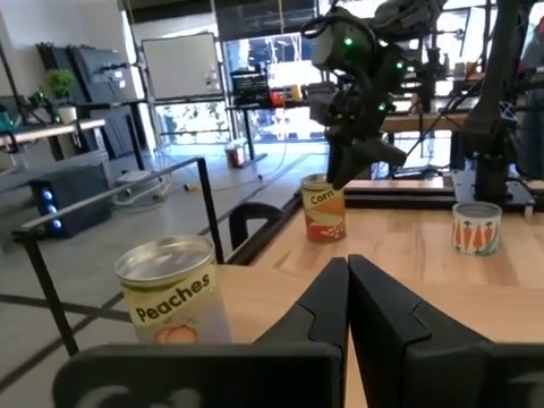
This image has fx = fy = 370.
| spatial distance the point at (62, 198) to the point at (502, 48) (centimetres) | 318.8 |
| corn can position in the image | (324, 210) |
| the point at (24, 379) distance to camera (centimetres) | 165.1 |
